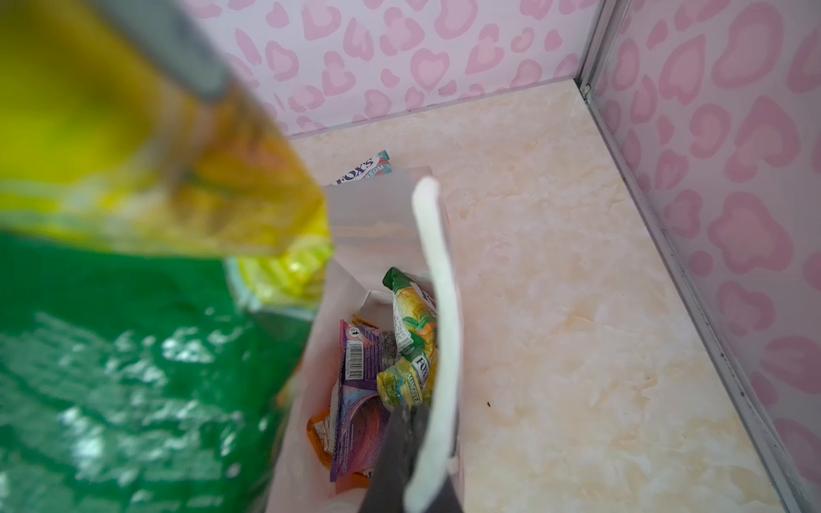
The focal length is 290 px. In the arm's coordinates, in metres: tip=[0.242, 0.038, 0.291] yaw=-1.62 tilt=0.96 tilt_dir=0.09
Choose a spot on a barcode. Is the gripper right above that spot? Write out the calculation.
Barcode: at (355, 358)
Spot straight below the gripper: (451, 418)
Gap right in the picture ~ -0.088 m
Gap up in the picture ~ 0.050 m
Picture right, in the arm's axes = (cos(yaw), sin(yaw)) = (cos(-1.62), sin(-1.62)) = (-0.049, -0.999)
Picture up, in the arm's axes = (-sin(yaw), cos(yaw)) = (0.999, -0.049)
Move = gap right * picture right + gap up * picture up = -0.088 * (-0.049, -0.999) + 0.050 * (0.999, -0.049) = (0.054, 0.085) m
New position = tip + move = (0.242, 0.038) + (0.054, 0.085) = (0.296, 0.123) m
Distance to move = sqrt(0.054**2 + 0.085**2) = 0.101 m
Lined up (within 0.02 m)? 0.101 >= 0.02, so no
